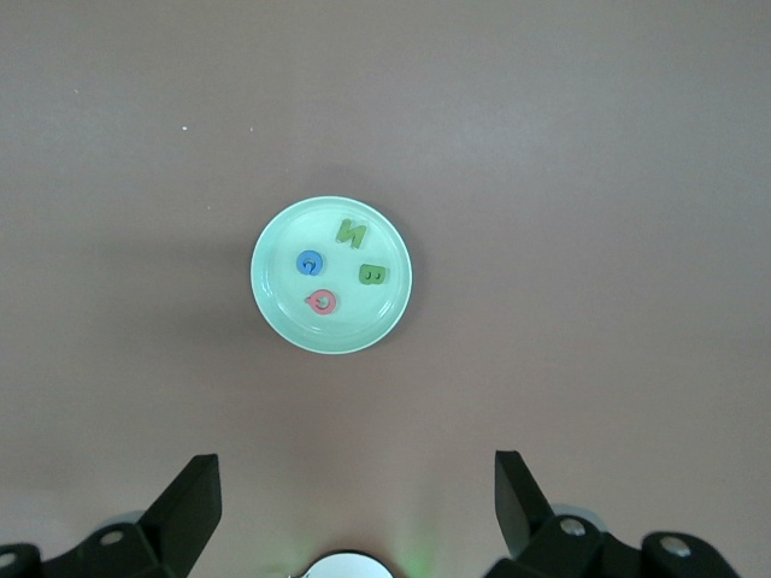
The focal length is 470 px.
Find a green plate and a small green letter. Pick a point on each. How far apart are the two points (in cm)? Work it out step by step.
Green plate: pixel (330, 259), depth ≈ 59.1 cm
Small green letter: pixel (346, 234), depth ≈ 58.2 cm
Gap across the image ≈ 3.7 cm
Depth gap = 59.1 − 58.2 = 0.9 cm
Distance = √(gap across the image² + depth gap²) = √(3.7² + 0.9²) = 3.8 cm
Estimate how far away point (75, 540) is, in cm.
69.7
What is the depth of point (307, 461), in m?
0.66
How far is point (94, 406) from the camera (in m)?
0.65
